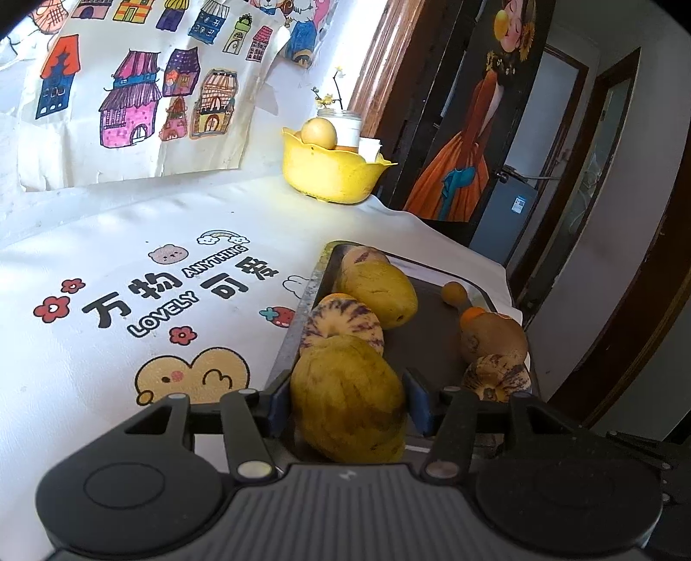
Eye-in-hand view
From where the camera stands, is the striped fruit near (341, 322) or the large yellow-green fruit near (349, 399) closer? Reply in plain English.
In this photo, of the striped fruit near (341, 322) and the large yellow-green fruit near (349, 399), the one closer to the camera is the large yellow-green fruit.
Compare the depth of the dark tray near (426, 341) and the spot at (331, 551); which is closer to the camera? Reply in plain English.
Measured from the camera, the closer of the dark tray near (426, 341) and the spot at (331, 551) is the spot at (331, 551).
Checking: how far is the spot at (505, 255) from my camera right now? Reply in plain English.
The depth at the spot at (505, 255) is 1.88 m.
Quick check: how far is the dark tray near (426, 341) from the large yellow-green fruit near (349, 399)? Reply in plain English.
The large yellow-green fruit near (349, 399) lies at a distance from the dark tray near (426, 341) of about 0.17 m.
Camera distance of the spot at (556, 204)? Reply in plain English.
The spot at (556, 204) sits 1.92 m from the camera.
